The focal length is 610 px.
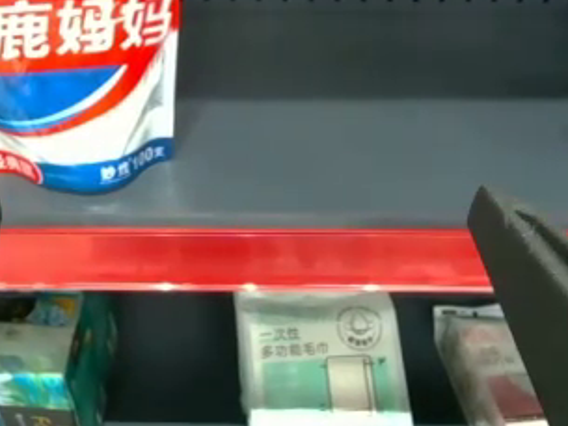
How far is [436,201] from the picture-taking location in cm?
40.4

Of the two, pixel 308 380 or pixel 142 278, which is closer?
pixel 142 278

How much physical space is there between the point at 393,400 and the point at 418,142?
13.70 inches

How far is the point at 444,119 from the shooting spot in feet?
1.570

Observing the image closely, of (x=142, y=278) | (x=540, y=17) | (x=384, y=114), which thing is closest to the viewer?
(x=142, y=278)

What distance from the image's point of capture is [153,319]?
0.816 meters

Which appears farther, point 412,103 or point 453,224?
point 412,103

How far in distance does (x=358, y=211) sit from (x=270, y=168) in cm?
6.7

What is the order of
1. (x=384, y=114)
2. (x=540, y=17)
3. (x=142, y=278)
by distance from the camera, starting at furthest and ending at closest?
(x=540, y=17)
(x=384, y=114)
(x=142, y=278)

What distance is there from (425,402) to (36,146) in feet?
1.934

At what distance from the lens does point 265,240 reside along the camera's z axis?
0.374 metres

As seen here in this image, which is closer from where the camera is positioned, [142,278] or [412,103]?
[142,278]

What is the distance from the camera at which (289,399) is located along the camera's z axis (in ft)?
2.199

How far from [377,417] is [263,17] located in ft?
1.428

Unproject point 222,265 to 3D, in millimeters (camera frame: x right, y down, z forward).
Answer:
(-39, 32, 375)

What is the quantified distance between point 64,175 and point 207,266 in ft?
0.354

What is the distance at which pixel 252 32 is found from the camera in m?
0.570

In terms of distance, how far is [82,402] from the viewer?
59.8cm

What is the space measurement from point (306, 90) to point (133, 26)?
0.183m

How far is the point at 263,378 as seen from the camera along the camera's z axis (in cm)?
67.4

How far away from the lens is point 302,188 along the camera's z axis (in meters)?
0.402

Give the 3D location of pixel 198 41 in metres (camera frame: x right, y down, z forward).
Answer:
(-0.079, -0.154, 0.548)

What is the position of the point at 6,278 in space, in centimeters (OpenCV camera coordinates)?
(-17.6, 4.1, 36.4)
